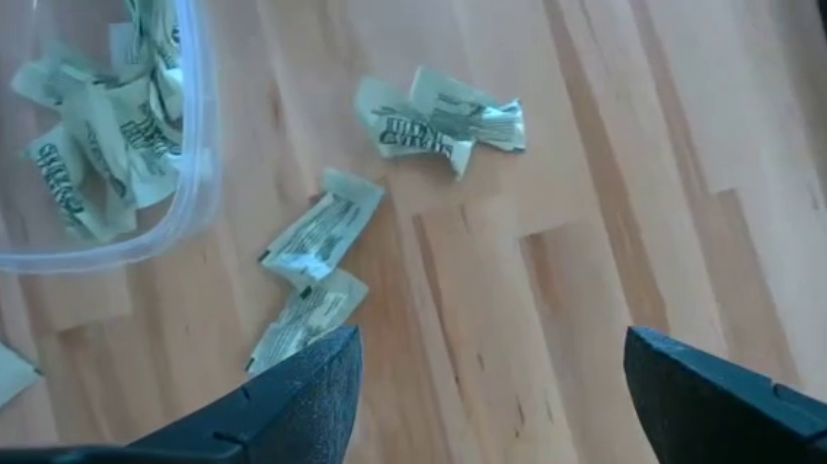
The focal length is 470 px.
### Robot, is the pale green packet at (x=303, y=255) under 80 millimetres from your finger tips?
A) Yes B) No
B)

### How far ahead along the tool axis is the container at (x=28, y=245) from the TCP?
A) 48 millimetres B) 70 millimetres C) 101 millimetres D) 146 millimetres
C)

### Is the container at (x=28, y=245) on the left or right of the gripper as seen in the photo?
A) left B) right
A)

